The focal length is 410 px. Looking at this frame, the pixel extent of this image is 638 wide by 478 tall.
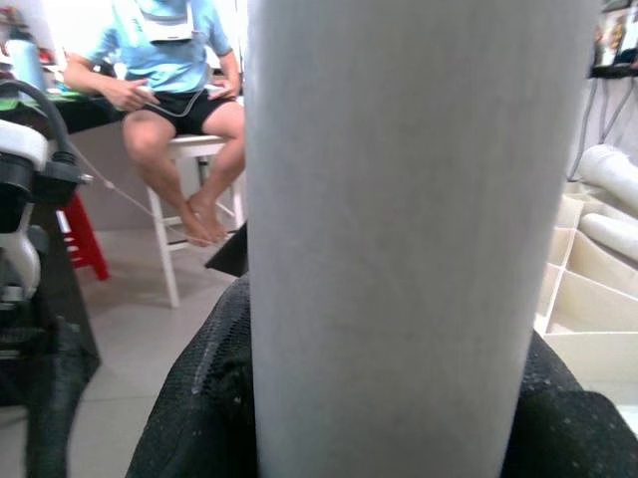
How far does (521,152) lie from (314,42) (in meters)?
0.03

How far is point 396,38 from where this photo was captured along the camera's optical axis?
0.146 ft

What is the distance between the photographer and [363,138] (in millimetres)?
49

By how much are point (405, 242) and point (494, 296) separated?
0.049 ft

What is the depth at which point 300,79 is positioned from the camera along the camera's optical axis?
0.05m

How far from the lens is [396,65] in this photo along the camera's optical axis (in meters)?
0.04

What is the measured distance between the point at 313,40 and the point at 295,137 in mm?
12

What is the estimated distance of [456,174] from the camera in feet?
0.16

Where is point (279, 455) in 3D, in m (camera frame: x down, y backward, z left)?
(0.031, -0.057, 0.006)

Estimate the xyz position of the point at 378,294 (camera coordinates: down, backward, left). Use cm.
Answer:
(0.8, -5.3, -0.8)

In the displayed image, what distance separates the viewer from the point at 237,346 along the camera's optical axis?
6.2 cm

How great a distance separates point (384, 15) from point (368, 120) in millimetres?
11

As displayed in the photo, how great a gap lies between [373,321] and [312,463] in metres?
0.02

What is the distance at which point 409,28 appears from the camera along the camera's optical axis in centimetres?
4.4

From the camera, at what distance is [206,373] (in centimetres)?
5.9

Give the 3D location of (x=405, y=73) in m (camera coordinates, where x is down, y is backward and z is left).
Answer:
(-0.018, -0.046, -0.010)

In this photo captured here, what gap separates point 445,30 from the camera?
0.04 meters
